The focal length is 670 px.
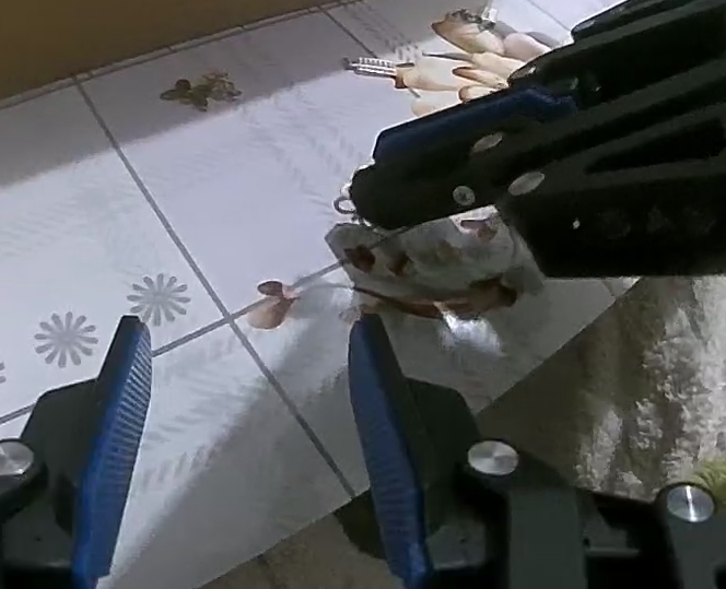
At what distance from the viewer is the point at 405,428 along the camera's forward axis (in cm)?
8.9

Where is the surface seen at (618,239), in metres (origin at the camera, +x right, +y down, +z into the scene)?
(0.042, -0.007, 0.103)

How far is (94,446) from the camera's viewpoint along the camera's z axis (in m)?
0.083

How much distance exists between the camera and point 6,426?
0.436ft

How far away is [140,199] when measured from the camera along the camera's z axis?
175 millimetres

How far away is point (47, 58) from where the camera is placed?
18.2cm

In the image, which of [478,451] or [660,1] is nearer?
[478,451]

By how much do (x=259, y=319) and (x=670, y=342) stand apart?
0.169 meters

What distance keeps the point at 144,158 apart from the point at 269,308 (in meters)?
0.061

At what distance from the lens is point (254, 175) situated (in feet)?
0.622

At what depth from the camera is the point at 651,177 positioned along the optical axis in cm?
9.6

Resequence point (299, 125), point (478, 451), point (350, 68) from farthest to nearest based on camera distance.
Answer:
1. point (350, 68)
2. point (299, 125)
3. point (478, 451)

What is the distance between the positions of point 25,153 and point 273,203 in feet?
0.247

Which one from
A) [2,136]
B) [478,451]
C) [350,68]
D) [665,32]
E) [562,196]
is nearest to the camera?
[478,451]

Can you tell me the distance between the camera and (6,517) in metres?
0.070

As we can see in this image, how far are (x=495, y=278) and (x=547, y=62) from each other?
0.199ft

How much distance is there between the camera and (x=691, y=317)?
25.3cm

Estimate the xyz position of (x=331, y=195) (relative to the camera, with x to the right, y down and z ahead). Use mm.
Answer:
(-9, -29, 192)

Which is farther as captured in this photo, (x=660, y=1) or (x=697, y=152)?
(x=660, y=1)

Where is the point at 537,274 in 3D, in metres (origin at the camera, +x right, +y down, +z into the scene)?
(0.051, -0.004, 0.191)
